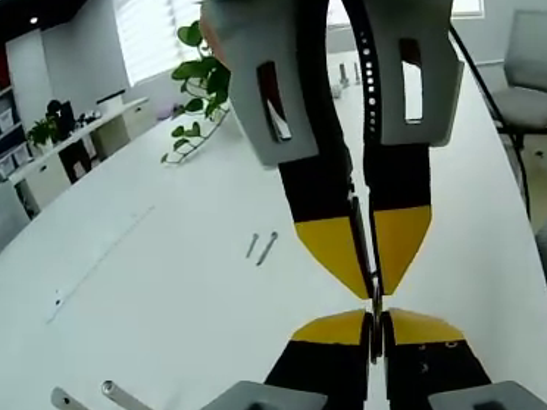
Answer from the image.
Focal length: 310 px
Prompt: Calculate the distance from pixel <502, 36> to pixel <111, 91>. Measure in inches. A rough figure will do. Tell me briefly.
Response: From pixel <502, 36> to pixel <111, 91> it is 191 inches.

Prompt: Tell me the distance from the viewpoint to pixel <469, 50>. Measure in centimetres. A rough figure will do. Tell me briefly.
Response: The camera is separated from pixel <469, 50> by 161 centimetres.

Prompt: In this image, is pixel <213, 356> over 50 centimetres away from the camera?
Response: No.

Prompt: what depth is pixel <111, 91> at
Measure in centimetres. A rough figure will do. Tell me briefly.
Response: Along the camera's viewing axis, pixel <111, 91> is 405 centimetres out.

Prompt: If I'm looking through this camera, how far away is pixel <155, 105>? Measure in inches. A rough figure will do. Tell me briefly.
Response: Pixel <155, 105> lies at roughly 143 inches from the camera.

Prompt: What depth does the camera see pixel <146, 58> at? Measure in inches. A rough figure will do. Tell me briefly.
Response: Pixel <146, 58> has a depth from the camera of 133 inches.

